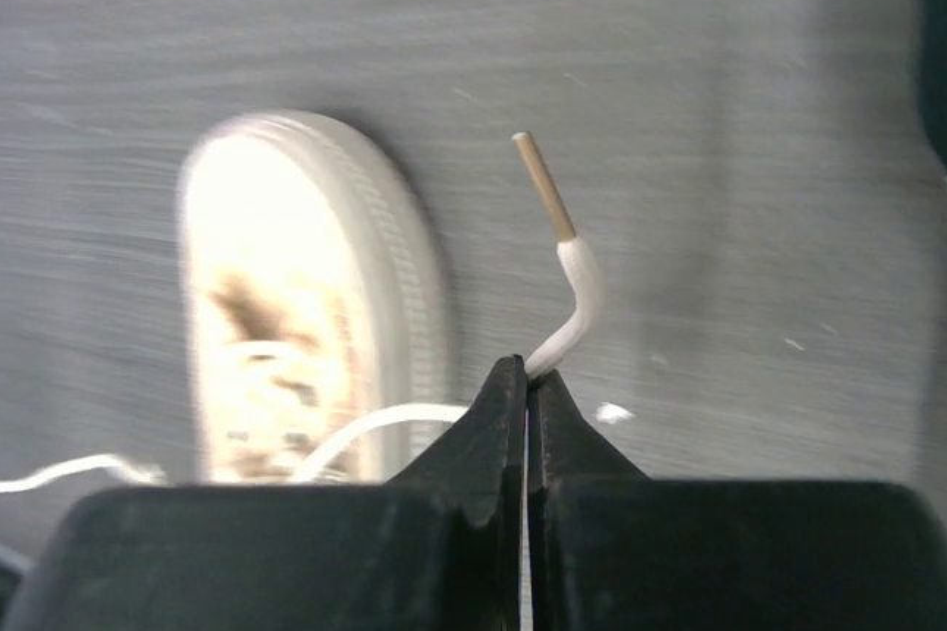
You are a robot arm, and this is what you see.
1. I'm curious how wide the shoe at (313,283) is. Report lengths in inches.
4.0 inches
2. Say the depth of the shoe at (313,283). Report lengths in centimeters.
22.5 centimeters
